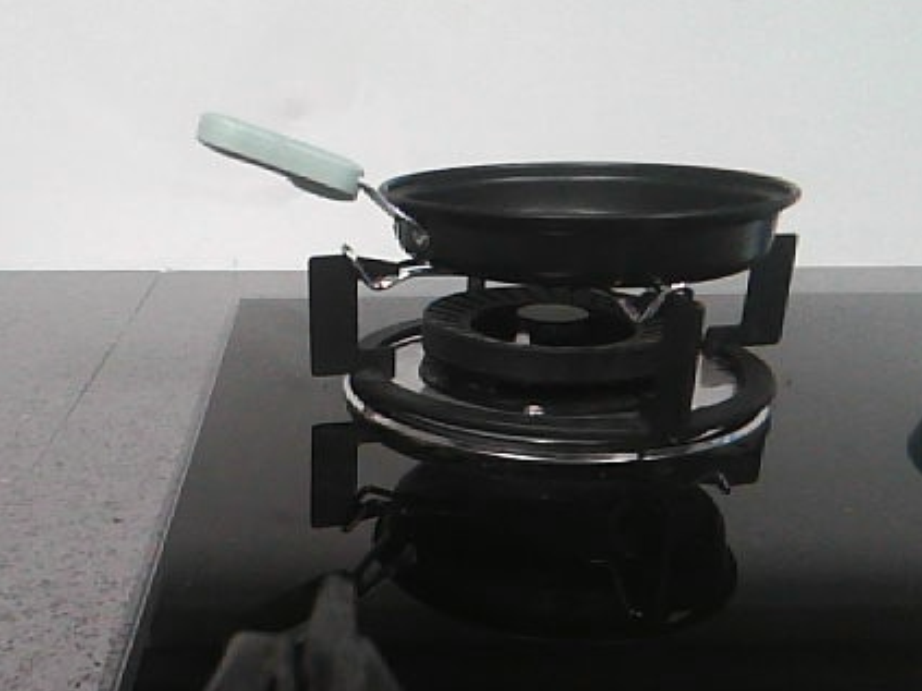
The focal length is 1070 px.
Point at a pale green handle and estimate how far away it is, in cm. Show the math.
Location: (319, 168)
Edges: (199, 122), (359, 186)
Size in the image = √((359 − 199)² + (186 − 122)²) = 172 px
Real size ≈ 6.3 cm
Depth = focal length × real size ÷ size in the image = 1070 × 6.3 ÷ 172 = 39.2 cm
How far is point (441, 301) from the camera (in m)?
0.476
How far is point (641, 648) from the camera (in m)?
0.279
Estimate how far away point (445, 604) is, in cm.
30.0
